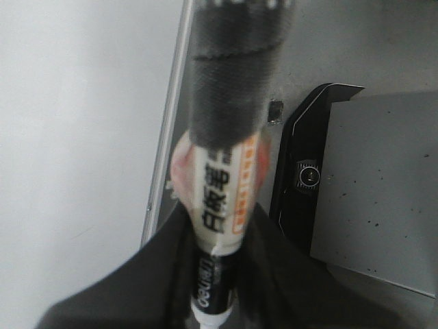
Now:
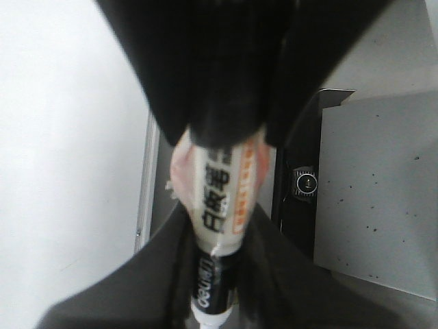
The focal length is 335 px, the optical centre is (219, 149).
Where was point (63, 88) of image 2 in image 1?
[86, 53]
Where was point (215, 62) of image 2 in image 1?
moved
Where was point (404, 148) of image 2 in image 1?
[413, 145]
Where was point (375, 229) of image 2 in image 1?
[377, 224]
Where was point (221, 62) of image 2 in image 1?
moved
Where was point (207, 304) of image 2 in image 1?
moved
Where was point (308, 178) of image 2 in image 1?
[312, 171]
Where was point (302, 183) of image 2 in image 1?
[305, 175]
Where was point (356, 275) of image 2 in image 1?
[354, 268]
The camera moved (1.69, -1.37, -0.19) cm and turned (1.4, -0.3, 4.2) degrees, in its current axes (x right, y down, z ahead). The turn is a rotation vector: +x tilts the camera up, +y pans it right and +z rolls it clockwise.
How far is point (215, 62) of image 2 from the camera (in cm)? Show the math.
Match in image 1: it moved, so can't triangulate
Depth by eye ≈ 6.8 cm
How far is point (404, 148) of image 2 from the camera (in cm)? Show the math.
Match in image 1: (413, 145)
Lens distortion: small
Without the rotation = (413, 145) rotated by (-1.4, 0.3, -4.2) degrees = (415, 139)
Parallax in x = 415 - 404 = 11 px
Pixels from centre = 415 - 219 = 196 px
Depth = (focal length · move right - pixels from centre · move ahead) / parallax = (335 · 1.69 - 196 · (-0.19)) / 11 = (566.15 - (-37.24)) / 11 = 603.39 / 11 = 54.9 cm
